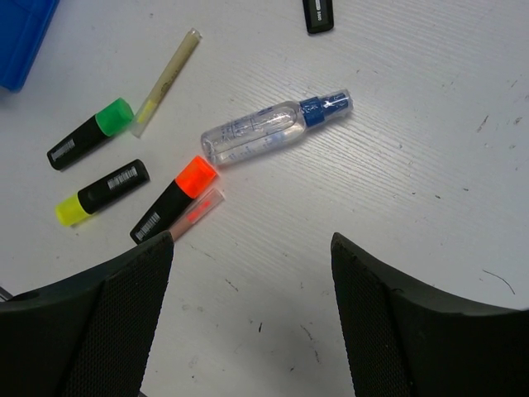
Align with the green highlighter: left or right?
left
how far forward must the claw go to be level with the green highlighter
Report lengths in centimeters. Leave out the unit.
18.1
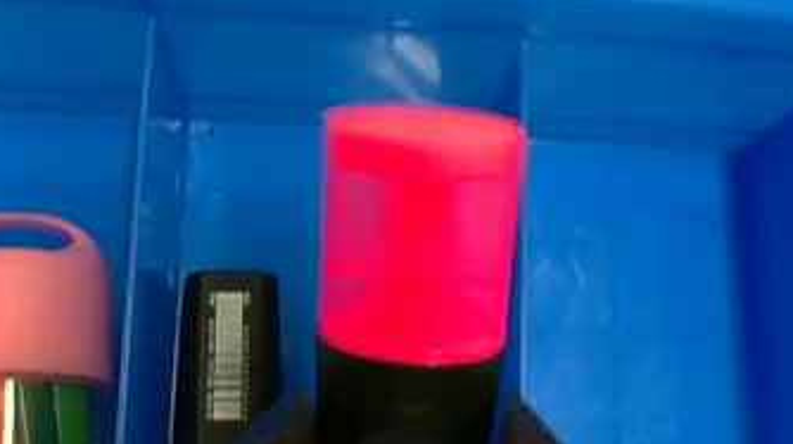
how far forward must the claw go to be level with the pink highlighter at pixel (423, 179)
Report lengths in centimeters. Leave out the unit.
0.7
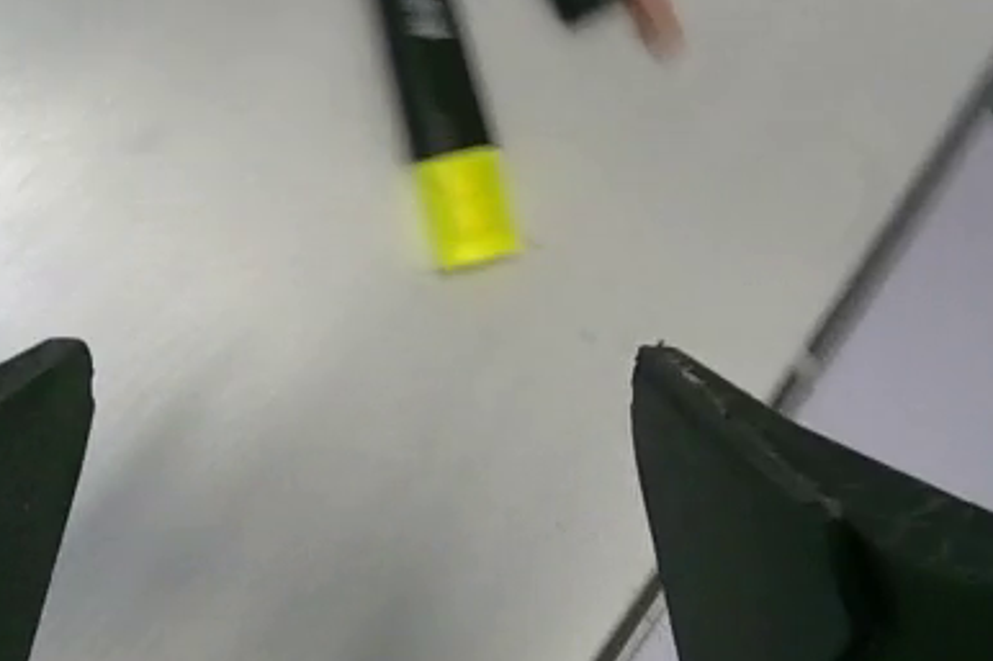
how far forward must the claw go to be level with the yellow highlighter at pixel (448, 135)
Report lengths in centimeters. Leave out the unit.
13.2
